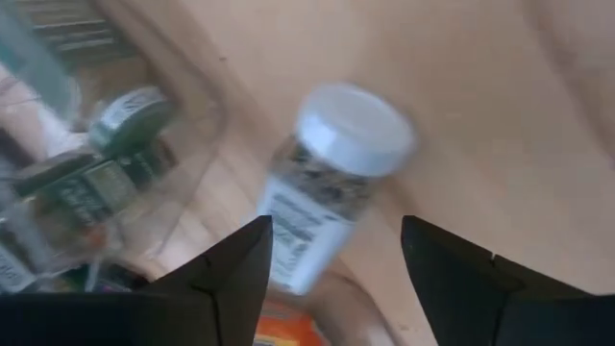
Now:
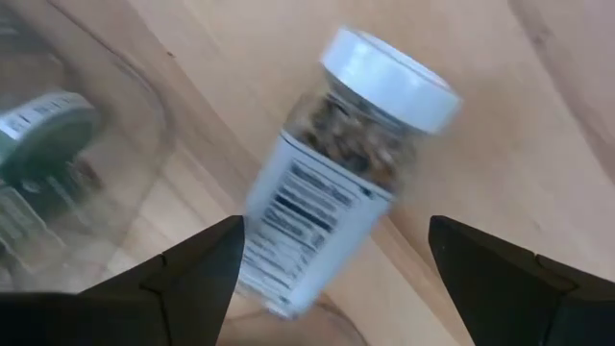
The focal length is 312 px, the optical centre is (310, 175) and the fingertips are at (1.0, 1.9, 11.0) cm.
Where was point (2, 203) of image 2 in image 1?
[105, 173]
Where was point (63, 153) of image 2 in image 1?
[148, 133]
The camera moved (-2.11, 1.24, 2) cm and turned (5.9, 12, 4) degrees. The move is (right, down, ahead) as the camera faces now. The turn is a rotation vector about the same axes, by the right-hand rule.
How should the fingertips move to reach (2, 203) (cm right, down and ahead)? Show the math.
Match in image 1: (105, 173)
Lens distortion: small
Without the rotation = (105, 173) rotated by (-5.9, -12, -4) degrees = (-6, 228)
Disparity in y = 228 - 203 = 25 px
Pixels from centre = 228 - 175 = 53 px
Depth = (focal length * move down - pixels from centre * move ahead) / disparity = (312 * 1.24 - 53 * 2) / 25 = (386.88 - 106) / 25 = 280.88 / 25 = 11.2 cm
Right of the camera = (x - centre x) * depth / focal length = (2 - 310) * 11.2 / 312 = -11.1 cm
Down from the camera = (y - centre y) * depth / focal length = (203 - 175) * 11.2 / 312 = 1.0 cm
From the fingertips = (right, down, depth) - fingertips = (-11.1, 1.0, 11.2) - (1.0, 1.9, 11.0) = (-12.1, -0.9, 0.2) cm
If I closed now, would that point be between the fingertips? no
